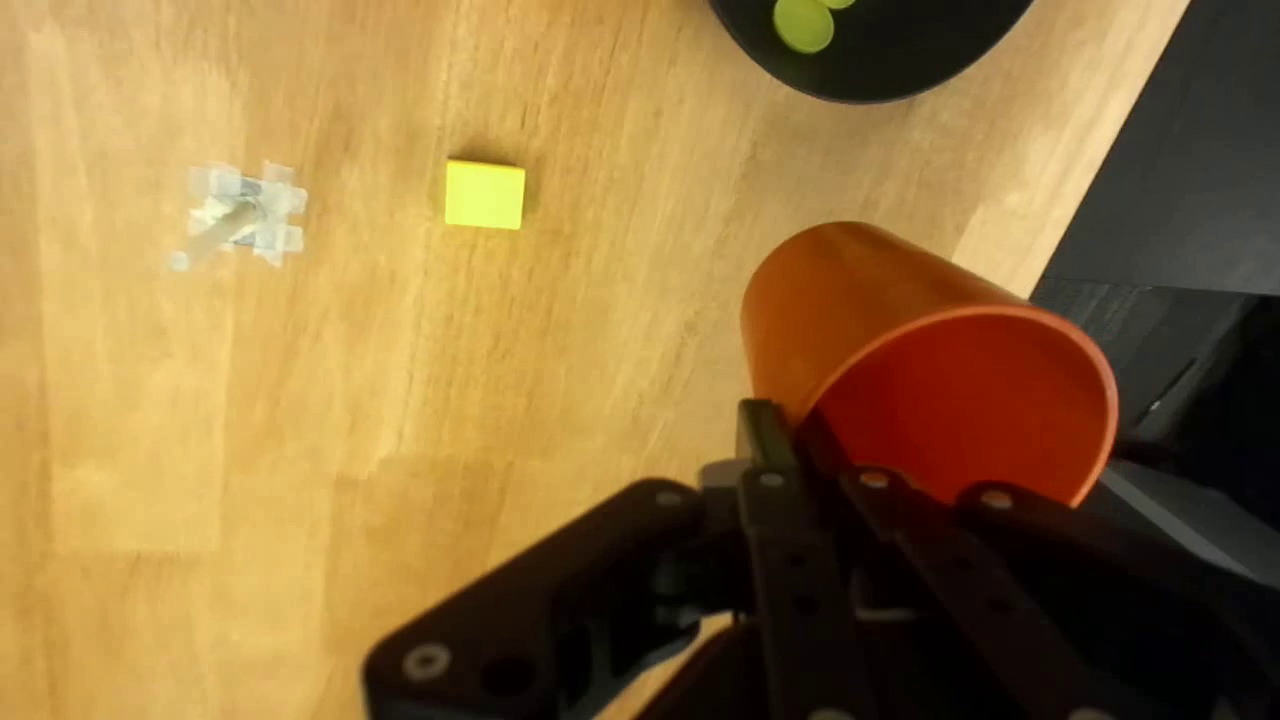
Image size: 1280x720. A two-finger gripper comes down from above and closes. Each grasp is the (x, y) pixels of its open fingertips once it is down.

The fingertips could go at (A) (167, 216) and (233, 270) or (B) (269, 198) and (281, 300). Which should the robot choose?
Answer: A

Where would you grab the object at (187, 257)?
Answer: [[166, 252], [251, 250]]

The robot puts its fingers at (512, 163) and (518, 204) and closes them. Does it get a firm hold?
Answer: No

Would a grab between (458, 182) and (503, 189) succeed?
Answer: No

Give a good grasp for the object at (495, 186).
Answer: [[421, 179], [540, 187]]

